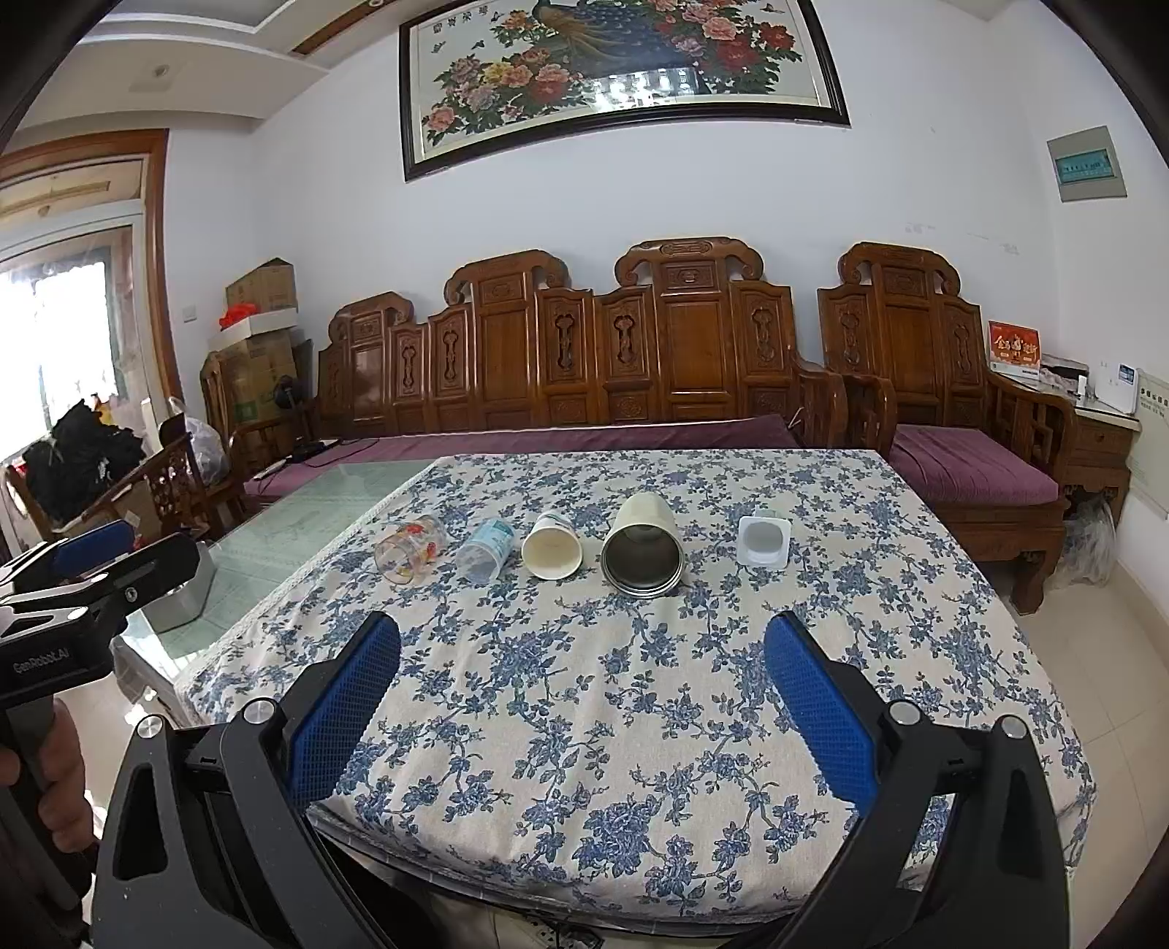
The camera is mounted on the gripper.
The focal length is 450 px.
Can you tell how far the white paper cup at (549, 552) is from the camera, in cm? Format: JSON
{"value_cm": 53.8}
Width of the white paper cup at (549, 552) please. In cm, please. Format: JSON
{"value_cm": 7.2}
